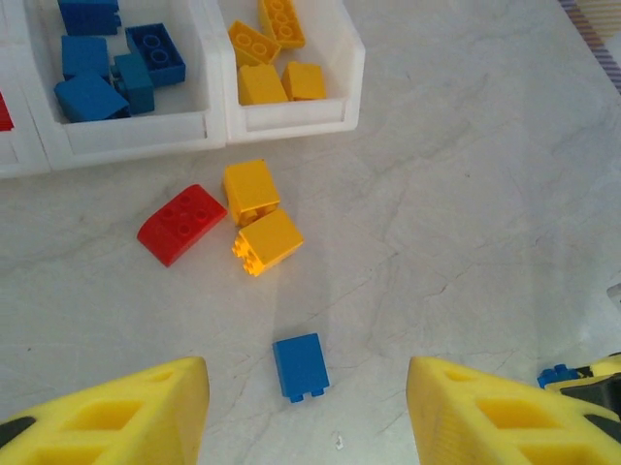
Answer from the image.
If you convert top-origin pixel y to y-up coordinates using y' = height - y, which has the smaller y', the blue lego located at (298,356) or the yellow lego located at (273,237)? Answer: the blue lego
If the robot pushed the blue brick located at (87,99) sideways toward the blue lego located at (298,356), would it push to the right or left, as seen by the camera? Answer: right
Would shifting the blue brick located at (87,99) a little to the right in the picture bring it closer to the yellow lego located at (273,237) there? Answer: yes
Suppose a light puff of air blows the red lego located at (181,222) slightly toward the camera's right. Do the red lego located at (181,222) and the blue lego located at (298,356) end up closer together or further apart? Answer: closer together
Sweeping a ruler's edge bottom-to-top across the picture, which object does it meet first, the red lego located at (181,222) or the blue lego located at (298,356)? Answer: the blue lego
